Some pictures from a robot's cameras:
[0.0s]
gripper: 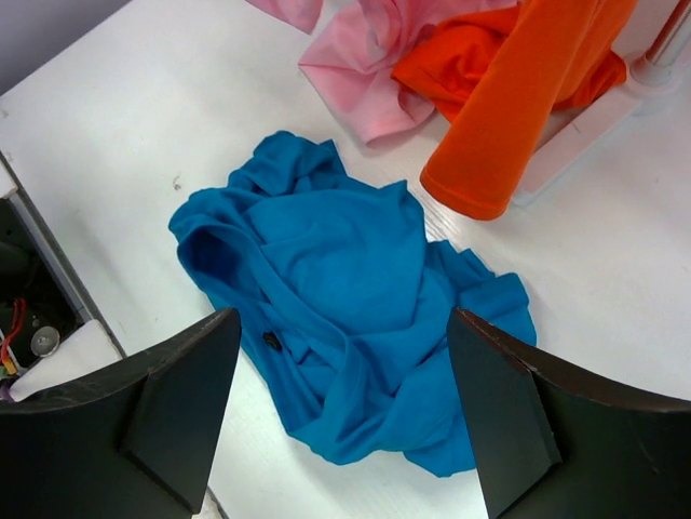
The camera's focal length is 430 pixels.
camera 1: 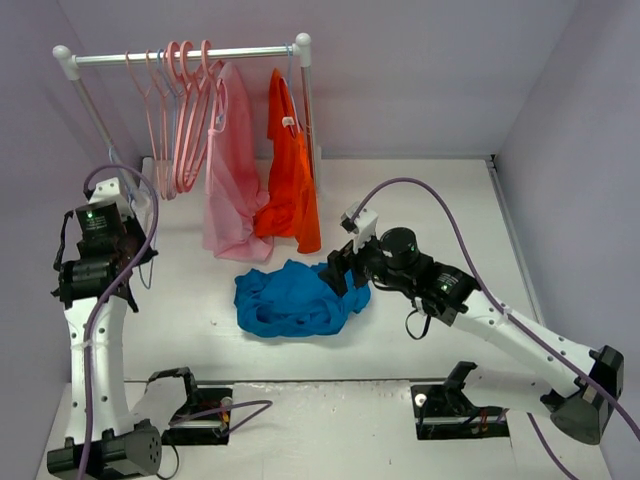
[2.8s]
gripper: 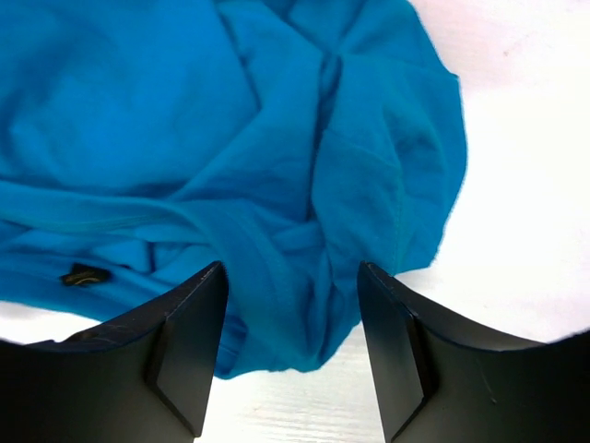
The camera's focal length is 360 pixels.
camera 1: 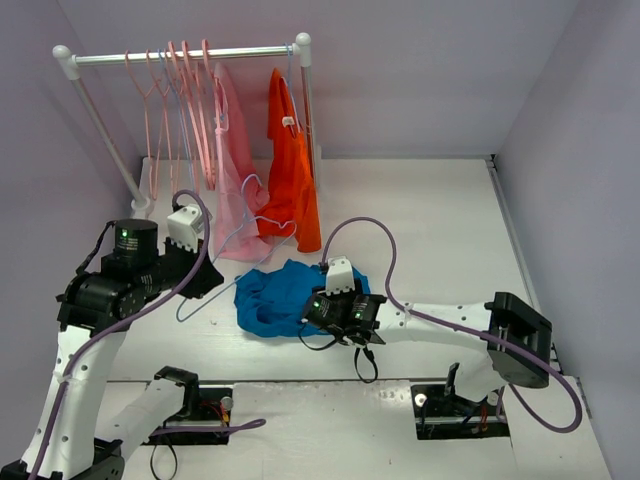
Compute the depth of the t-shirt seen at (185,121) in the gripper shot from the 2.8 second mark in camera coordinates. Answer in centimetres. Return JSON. {"value_cm": 15.5}
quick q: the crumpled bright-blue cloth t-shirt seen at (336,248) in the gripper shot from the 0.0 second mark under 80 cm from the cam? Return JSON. {"value": true}
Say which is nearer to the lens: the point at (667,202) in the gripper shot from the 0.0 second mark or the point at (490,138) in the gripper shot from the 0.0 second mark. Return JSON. {"value": "point at (490,138) in the gripper shot from the 0.0 second mark"}
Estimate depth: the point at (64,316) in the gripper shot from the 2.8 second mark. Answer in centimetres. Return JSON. {"value_cm": 20.9}
